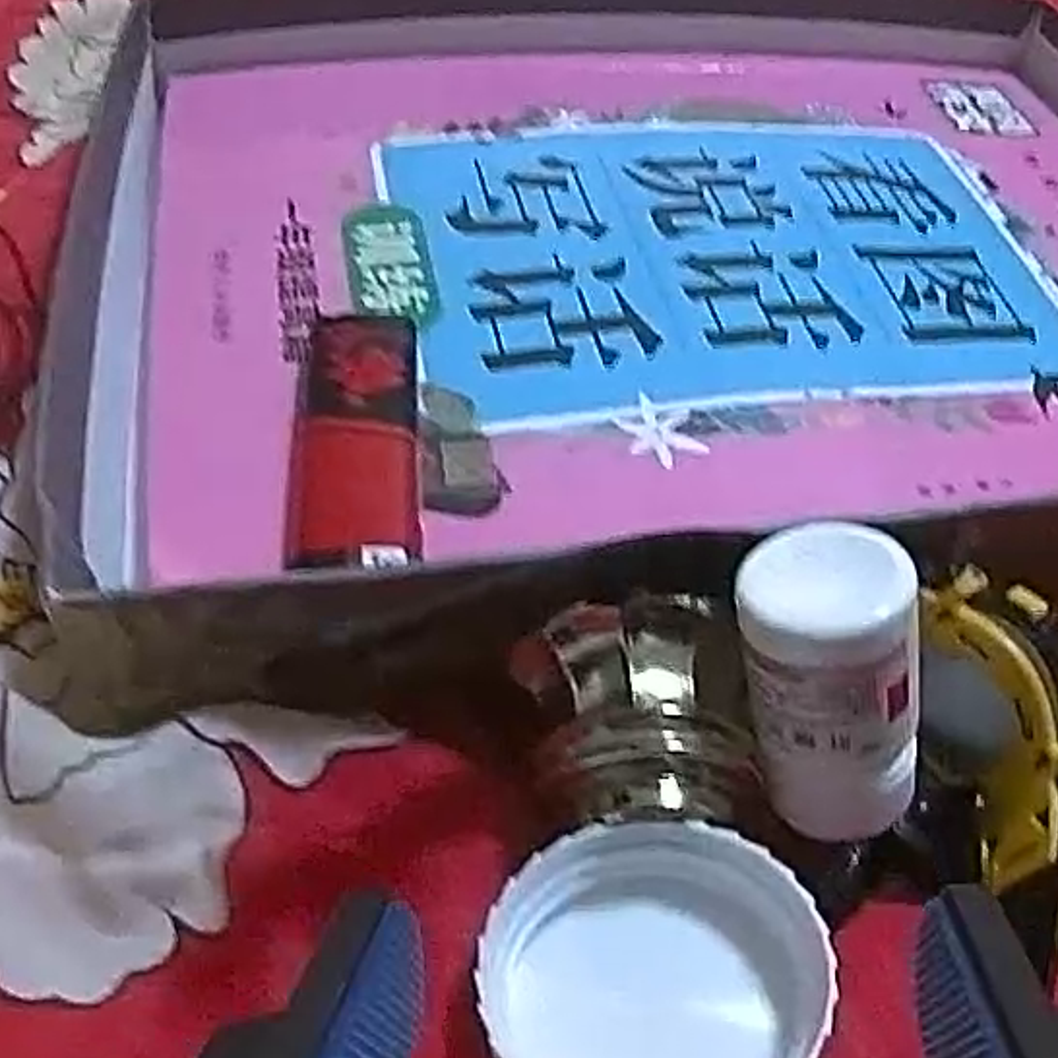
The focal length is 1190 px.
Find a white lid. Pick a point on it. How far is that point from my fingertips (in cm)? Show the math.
Where the fingertips would meet: pixel (674, 918), depth ≈ 13.1 cm
White lid: pixel (652, 969), depth ≈ 17.1 cm
Forward = object depth − fingertip depth = 17.1 − 13.1 = 4.0 cm
Right of the fingertips ≈ -0.3 cm
Down from the fingertips ≈ 1.9 cm
Total distance = √(forward² + right² + down²) = √(4.0² + (-0.3)² + 1.9²) = 4.4 cm
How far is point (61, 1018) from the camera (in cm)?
15.3
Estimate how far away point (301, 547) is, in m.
0.200
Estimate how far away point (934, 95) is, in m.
0.363
